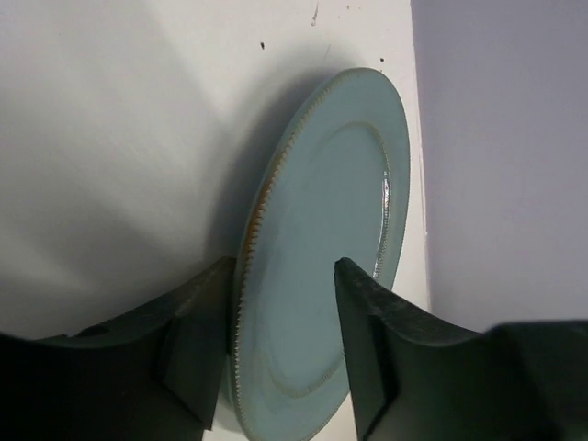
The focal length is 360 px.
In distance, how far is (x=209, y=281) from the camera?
0.115m

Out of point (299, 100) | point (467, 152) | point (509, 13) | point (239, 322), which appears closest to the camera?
point (239, 322)

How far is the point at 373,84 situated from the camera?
0.634ft

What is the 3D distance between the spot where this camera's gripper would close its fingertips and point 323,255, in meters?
0.057

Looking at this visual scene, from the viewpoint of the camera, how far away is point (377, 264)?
0.284 m

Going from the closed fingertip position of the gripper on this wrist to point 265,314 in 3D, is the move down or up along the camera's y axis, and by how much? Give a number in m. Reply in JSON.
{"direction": "down", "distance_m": 0.023}

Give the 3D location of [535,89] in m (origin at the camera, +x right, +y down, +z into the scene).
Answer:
(0.217, -0.124, 0.323)

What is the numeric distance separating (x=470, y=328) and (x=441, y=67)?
0.598 metres

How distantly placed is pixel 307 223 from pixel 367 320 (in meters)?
0.097

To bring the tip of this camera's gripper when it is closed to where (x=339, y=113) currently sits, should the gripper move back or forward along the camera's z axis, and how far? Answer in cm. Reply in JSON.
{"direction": "forward", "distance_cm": 2.4}

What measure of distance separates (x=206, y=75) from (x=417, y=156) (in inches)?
12.80

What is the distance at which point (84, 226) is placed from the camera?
9.1cm

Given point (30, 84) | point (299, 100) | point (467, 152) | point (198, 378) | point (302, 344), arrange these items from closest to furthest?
point (30, 84)
point (198, 378)
point (299, 100)
point (302, 344)
point (467, 152)

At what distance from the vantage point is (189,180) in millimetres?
118

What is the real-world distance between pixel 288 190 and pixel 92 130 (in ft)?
0.250

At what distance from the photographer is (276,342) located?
0.168 metres

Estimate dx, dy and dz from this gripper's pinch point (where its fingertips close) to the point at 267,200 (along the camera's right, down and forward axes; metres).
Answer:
(-0.005, -0.025, -0.020)

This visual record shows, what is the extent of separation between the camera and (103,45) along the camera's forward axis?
0.087 metres

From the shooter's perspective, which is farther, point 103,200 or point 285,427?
point 285,427

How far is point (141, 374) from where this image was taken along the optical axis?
0.213 ft

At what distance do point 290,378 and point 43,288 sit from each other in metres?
0.136

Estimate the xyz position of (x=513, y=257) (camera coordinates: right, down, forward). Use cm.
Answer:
(31.8, 4.7, 52.3)

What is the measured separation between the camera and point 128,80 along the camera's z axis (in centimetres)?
9.4

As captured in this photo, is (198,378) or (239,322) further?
(239,322)

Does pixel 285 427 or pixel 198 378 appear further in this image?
pixel 285 427

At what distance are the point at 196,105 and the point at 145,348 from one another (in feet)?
0.257

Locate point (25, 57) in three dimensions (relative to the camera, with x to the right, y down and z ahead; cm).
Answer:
(-5.7, -3.5, 7.4)
